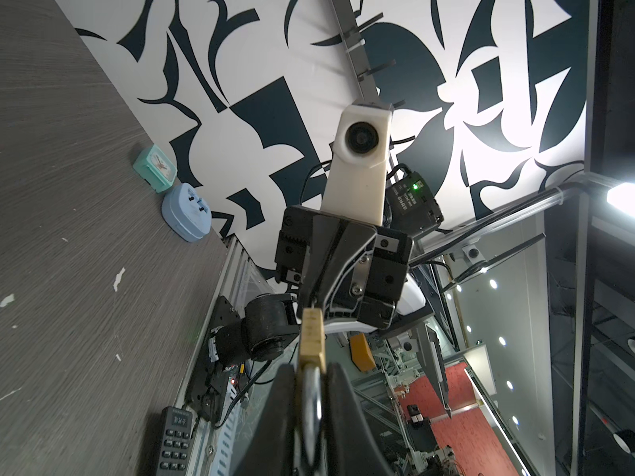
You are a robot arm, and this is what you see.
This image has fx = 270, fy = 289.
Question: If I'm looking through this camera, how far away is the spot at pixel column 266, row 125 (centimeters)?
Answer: about 59.2 centimeters

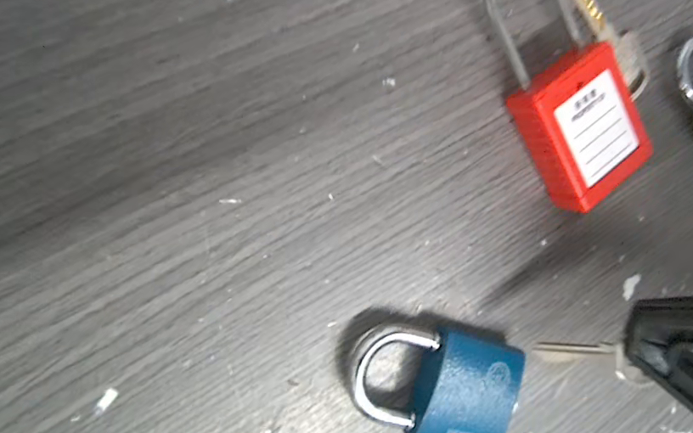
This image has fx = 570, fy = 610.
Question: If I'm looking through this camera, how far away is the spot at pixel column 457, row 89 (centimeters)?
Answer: about 19.5 centimeters

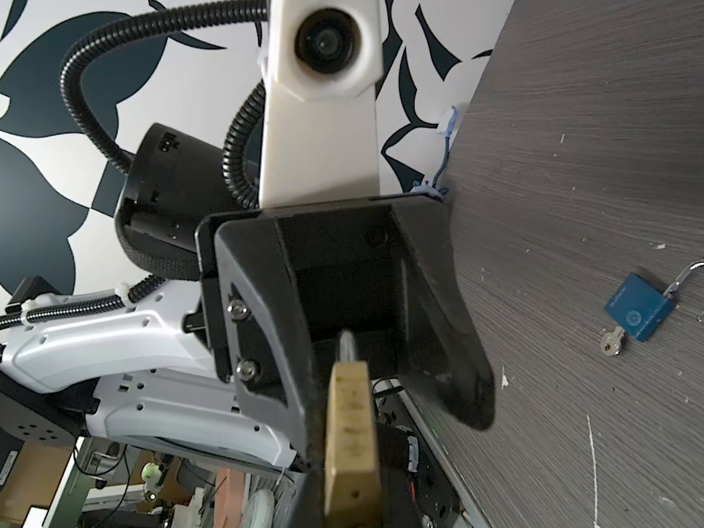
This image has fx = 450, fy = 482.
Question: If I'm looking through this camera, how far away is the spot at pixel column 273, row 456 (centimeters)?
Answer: about 45.7 centimeters

